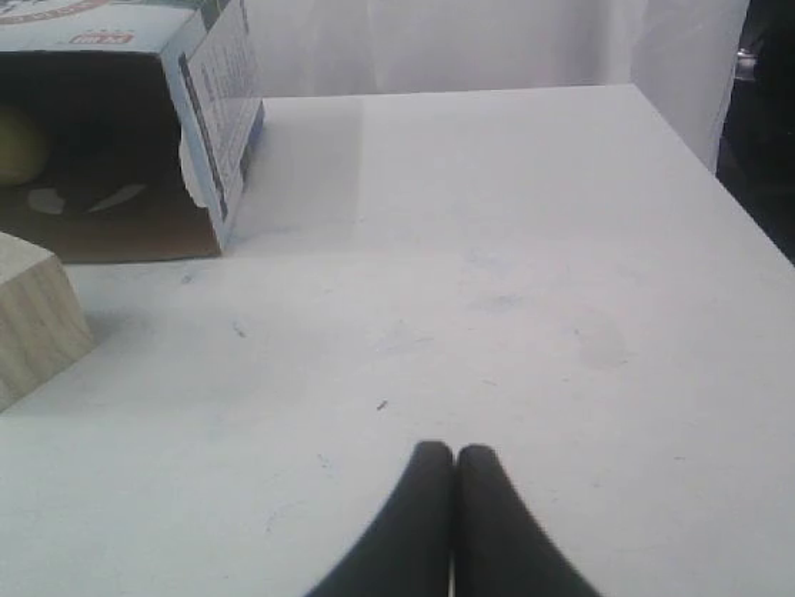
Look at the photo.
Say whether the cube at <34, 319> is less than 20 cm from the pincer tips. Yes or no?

no

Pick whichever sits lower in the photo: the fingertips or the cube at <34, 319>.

In the photo, the fingertips appear lower than the cube at <34, 319>.

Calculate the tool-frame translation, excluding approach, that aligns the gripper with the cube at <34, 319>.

It's 8.4 in to the left and 2.3 in down in the gripper's frame.

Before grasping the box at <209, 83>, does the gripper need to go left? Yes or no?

yes

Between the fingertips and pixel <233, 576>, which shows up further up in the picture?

In the picture, the fingertips appear further up.

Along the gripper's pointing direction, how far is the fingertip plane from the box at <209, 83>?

About 15.5 in, forward only.

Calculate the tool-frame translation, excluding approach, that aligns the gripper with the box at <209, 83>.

Aligning the claw with the box at <209, 83> in the tool frame takes 6.2 in to the left and 2.0 in up.

